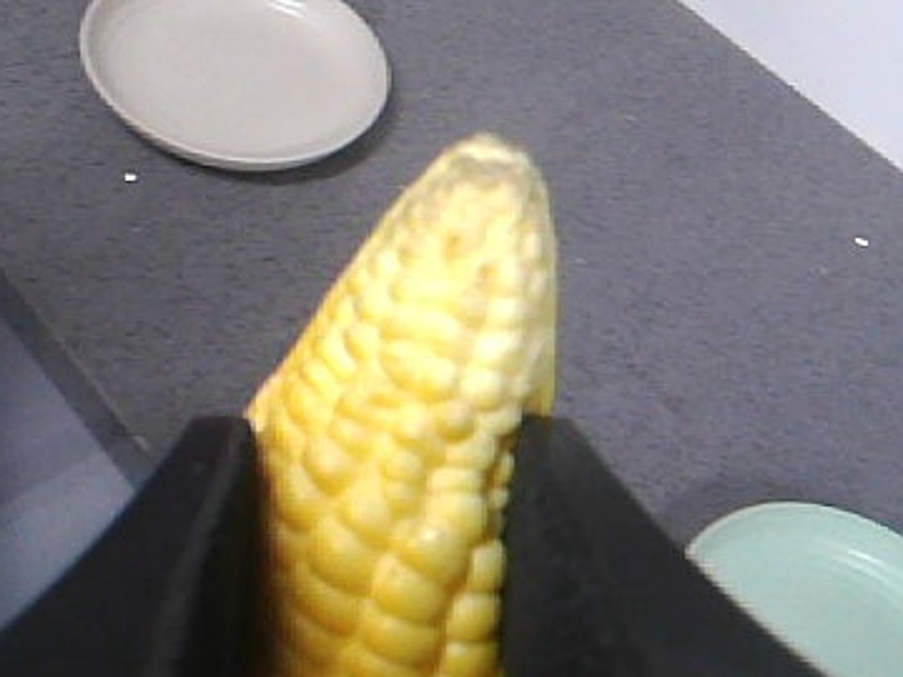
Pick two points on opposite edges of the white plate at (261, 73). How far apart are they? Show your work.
Physical size ≈ 19.5 cm
Edge pixels: (87, 15), (379, 112)
Size in the image = √((379 − 87)² + (112 − 15)²) = 308 px
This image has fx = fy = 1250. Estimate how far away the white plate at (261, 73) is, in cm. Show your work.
Depth = focal length × physical size / size in the image = 1250 × 19.5 / 308 = 79.1 cm
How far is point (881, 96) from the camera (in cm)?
90.9
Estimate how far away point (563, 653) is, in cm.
9.2
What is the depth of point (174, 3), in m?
0.840
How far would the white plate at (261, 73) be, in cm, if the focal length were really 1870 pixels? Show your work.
Depth = focal length × physical size / size in the image = 1870 × 19.5 / 308 = 118.4 cm
